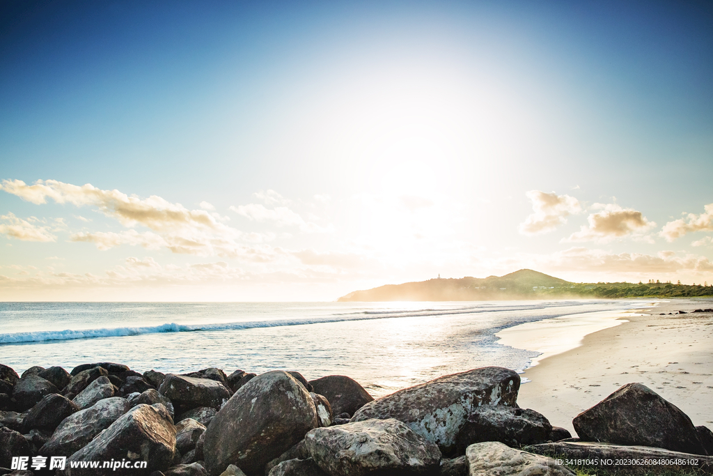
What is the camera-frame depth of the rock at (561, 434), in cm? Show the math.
Edge pixels: (548, 435), (571, 435)
Physical span parallel to the image plane: about 31.6 cm
Span in pixels = 571 - 548 = 23 px
Focal length: about 370 px
Depth = focal length * physical span / span in pixels = 370 * 31.6 / 23 = 508.3 cm
